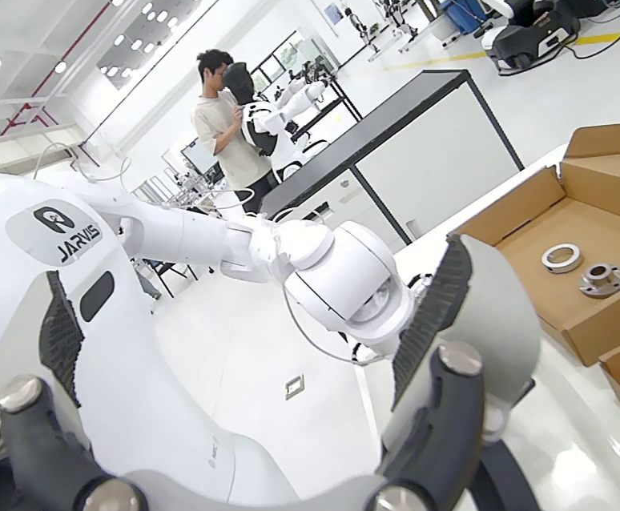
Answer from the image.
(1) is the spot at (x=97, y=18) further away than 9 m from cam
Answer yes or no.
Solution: No
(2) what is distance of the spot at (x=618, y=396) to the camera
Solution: Approximately 0.40 m
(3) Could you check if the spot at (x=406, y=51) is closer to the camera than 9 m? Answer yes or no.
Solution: Yes
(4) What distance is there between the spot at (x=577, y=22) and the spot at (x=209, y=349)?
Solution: Approximately 4.07 m
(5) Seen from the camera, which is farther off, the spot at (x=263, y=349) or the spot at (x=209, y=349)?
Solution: The spot at (x=209, y=349)
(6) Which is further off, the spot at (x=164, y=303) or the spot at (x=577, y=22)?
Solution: The spot at (x=164, y=303)
